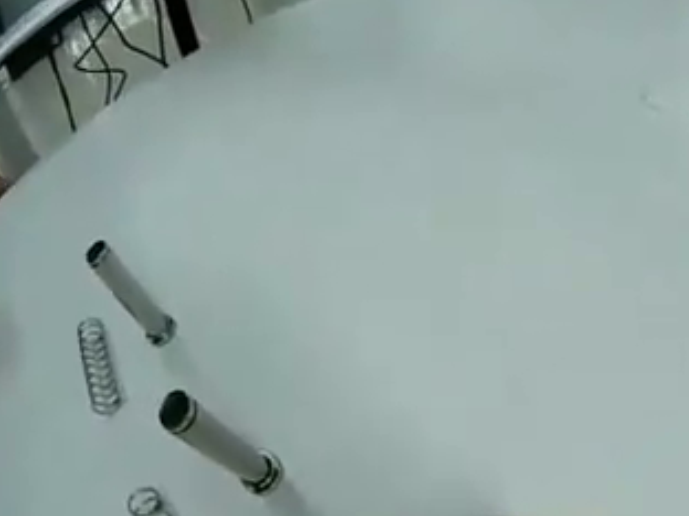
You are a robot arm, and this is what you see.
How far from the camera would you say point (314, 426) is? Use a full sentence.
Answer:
From where the picture was taken, point (314, 426) is about 170 millimeters away.
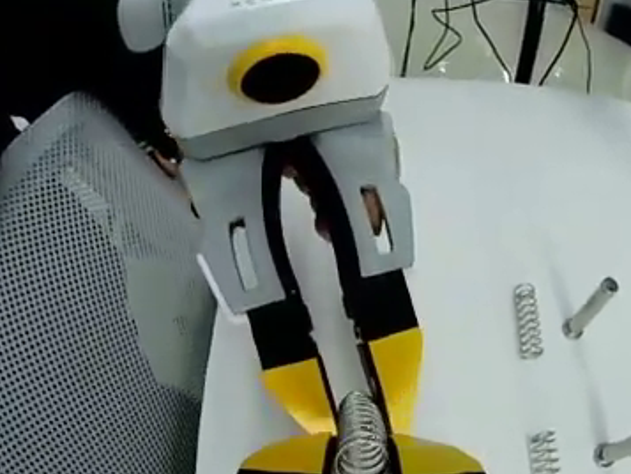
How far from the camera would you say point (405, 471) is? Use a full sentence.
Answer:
From where the picture was taken, point (405, 471) is about 81 millimeters away.
